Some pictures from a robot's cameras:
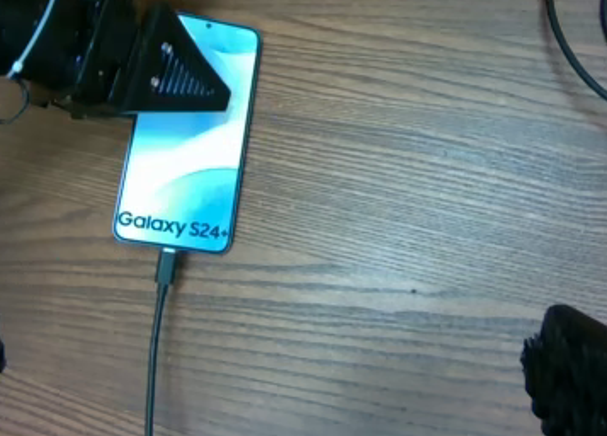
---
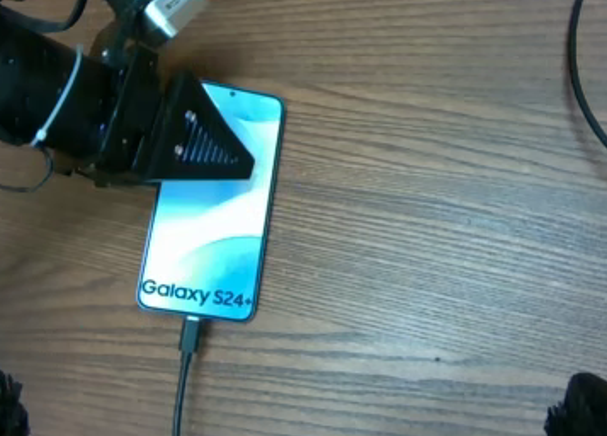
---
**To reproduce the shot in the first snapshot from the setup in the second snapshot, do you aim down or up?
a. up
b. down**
b

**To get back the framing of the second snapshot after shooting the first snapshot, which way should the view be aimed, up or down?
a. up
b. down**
a

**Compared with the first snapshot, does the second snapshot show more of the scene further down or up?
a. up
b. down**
a

